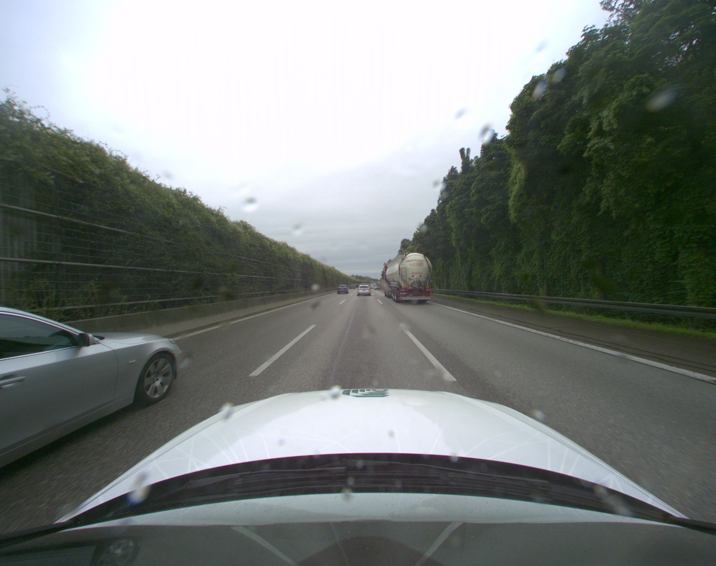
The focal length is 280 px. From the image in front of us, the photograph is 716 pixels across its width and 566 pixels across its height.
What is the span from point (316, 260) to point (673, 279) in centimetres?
3167

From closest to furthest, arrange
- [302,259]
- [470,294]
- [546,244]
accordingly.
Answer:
[546,244], [470,294], [302,259]

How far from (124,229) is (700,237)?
17.6 m

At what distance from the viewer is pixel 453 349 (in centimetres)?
631

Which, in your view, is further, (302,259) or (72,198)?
(302,259)

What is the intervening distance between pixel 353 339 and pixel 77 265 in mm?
6841

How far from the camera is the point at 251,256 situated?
16700mm

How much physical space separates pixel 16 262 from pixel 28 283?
0.45m

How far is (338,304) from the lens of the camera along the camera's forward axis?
860 inches

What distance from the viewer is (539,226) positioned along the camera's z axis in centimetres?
1561

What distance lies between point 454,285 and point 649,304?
26267 mm

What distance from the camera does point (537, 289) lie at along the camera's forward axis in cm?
1845

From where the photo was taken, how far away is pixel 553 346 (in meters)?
6.41

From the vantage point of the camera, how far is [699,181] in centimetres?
878

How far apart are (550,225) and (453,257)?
61.9 ft

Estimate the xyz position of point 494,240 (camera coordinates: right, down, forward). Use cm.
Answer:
(1178, -363, 2407)

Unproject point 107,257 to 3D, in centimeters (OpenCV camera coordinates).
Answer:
(-663, -67, 753)

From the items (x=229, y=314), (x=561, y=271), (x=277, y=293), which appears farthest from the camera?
(x=277, y=293)

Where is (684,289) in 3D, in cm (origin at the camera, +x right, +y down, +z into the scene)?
(1146, 25, 971)

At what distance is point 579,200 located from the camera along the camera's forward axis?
1277 cm

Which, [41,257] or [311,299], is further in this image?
[311,299]

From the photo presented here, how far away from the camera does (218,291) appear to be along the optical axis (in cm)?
1297

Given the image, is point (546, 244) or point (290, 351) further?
point (546, 244)
